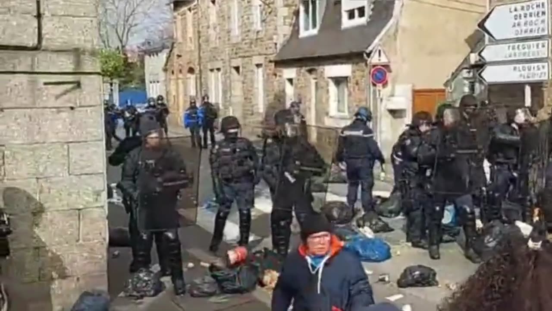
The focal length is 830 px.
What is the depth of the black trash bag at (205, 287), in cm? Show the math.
Edge pixels: (188, 287), (218, 287)
Physical span ≈ 29.5 cm
Span in pixels = 218 - 188 = 30 px
Depth = focal length * physical span / span in pixels = 830 * 29.5 / 30 = 816.2 cm
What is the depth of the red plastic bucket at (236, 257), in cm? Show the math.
Edge pixels: (226, 254), (248, 254)
Physical span ≈ 22.3 cm
Span in pixels = 248 - 226 = 22 px
Depth = focal length * physical span / span in pixels = 830 * 22.3 / 22 = 841.3 cm
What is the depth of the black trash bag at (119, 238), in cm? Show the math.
Edge pixels: (108, 237), (130, 237)
Physical span ≈ 24.7 cm
Span in pixels = 130 - 108 = 22 px
Depth = focal length * physical span / span in pixels = 830 * 24.7 / 22 = 931.9 cm
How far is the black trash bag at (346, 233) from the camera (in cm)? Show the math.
Edge pixels: (334, 232), (358, 232)
Physical span ≈ 29.3 cm
Span in pixels = 358 - 334 = 24 px
Depth = focal length * physical span / span in pixels = 830 * 29.3 / 24 = 1013.3 cm
